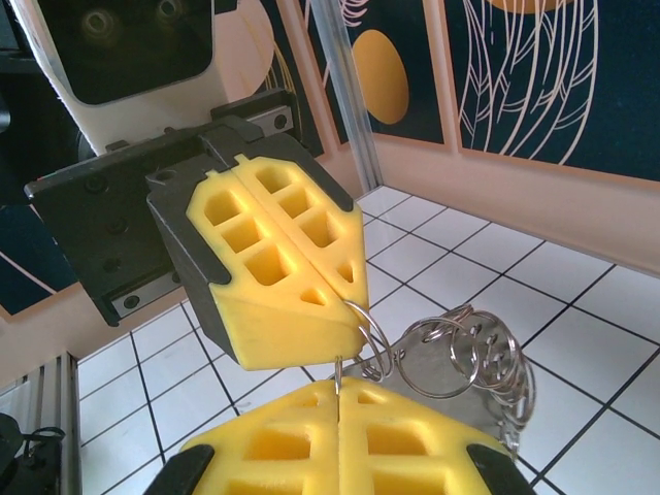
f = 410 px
**Question:** How much distance separates the camera from the point at column 635, row 208? Tell me briefly.
**Answer:** About 50.3 cm from the camera.

**Question:** Tell me which of the point at column 509, row 309 and the point at column 56, row 52 is more distant from the lens. Answer in a sentence.
**Answer:** My answer is the point at column 509, row 309.

**Question:** What's the distance from my viewpoint to the point at column 298, row 321? Tell me briefly.
**Answer:** About 10.4 cm.

**Question:** Next, the distance between the point at column 433, row 84 and the point at column 378, row 42. Tell me briefly.
**Answer:** Just about 14.2 cm.

**Question:** what's the real distance the point at column 56, row 52 to the point at column 298, row 321
Answer in a sentence.
**Answer:** It comes to 9.6 cm.

**Question:** Find the depth of the point at column 378, row 42. Tell me briefly.
**Answer:** 73.5 cm, roughly.

**Question:** How far back from the lens is the point at column 309, row 98? Answer in a sentence.
**Answer:** It's roughly 83.7 cm from the lens.

